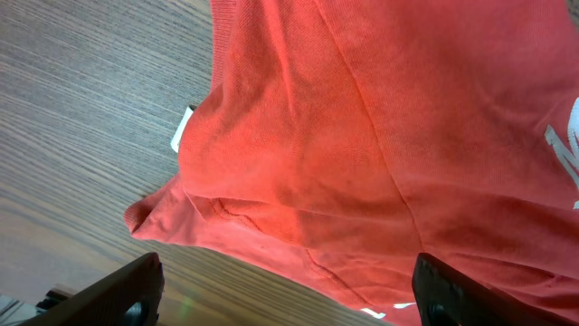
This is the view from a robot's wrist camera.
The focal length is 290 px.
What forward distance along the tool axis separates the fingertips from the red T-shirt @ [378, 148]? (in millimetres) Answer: ~74 millimeters
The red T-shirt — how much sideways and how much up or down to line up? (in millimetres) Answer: right by 48 millimeters, then up by 11 millimeters
